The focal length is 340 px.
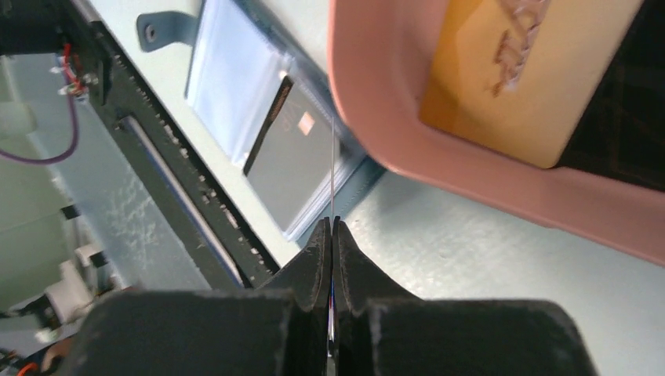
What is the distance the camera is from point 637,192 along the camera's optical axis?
10.3 cm

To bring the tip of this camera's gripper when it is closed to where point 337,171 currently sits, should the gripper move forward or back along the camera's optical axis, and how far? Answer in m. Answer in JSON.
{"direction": "forward", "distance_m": 0.026}

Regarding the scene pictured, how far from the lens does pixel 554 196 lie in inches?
4.10

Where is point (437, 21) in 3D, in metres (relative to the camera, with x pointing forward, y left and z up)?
(0.127, -0.039, 0.063)

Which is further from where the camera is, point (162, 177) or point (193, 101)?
point (162, 177)

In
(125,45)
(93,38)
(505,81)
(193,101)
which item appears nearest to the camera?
(505,81)

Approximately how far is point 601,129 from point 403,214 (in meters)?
0.09

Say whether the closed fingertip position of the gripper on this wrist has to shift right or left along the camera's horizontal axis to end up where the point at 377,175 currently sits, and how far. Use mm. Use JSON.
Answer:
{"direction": "right", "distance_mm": 23}

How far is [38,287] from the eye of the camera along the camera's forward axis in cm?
159.7

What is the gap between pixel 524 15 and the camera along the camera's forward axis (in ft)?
0.35

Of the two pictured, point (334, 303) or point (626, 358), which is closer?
point (334, 303)

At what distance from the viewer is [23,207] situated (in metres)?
1.25

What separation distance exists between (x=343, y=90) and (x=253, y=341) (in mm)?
103

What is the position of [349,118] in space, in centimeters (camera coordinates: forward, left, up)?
(12.0, -0.5, 2.5)

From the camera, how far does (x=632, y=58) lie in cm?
9.4

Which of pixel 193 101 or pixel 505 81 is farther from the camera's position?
pixel 193 101

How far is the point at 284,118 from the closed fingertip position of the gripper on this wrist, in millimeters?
74

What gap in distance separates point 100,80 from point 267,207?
26.9cm

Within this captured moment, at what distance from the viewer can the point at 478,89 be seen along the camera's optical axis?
4.81 inches

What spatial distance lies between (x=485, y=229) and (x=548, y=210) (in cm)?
5.4

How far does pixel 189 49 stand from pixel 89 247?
689 mm

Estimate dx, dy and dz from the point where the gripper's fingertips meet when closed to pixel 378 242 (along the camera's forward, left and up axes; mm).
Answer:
(43, -26, -14)

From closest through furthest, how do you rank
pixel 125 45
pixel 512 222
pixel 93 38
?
pixel 512 222 < pixel 125 45 < pixel 93 38

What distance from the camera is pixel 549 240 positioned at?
13.4 centimetres

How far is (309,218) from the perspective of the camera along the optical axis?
204 mm

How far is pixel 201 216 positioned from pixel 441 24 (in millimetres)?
278

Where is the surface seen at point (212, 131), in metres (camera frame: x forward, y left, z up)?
(0.247, 0.090, 0.042)
